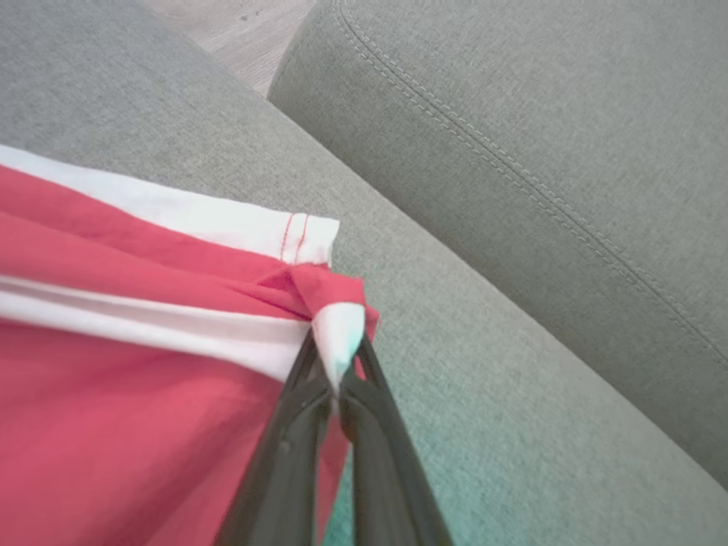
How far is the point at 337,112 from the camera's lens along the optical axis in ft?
0.937

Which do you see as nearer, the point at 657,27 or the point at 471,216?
the point at 471,216

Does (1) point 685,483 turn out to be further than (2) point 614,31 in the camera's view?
No

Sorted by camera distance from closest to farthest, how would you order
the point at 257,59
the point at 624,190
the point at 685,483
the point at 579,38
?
the point at 685,483 < the point at 624,190 < the point at 579,38 < the point at 257,59

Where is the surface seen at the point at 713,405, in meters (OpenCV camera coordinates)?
(0.245, 0.093, 0.266)

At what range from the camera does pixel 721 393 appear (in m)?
0.261

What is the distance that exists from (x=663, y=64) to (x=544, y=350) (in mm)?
273

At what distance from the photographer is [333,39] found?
0.277 metres

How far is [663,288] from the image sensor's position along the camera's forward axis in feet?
0.829

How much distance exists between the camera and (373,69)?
26.6cm

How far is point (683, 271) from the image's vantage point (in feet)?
0.826

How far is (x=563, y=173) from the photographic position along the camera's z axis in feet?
0.838

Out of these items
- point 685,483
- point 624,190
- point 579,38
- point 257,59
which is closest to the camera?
point 685,483

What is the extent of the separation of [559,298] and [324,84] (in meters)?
0.230

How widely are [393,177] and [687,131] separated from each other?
0.676ft

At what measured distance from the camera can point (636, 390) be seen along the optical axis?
0.934 feet

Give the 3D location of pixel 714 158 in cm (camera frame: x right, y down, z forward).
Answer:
(24.4, -8.0, 27.9)

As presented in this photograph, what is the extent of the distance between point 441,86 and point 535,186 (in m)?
0.090

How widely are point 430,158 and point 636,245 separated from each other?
0.470 ft

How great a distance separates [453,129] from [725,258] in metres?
0.195

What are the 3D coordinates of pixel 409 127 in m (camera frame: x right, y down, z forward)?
(0.030, -0.099, 0.267)

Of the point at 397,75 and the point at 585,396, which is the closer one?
the point at 585,396

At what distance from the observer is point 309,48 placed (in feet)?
0.952
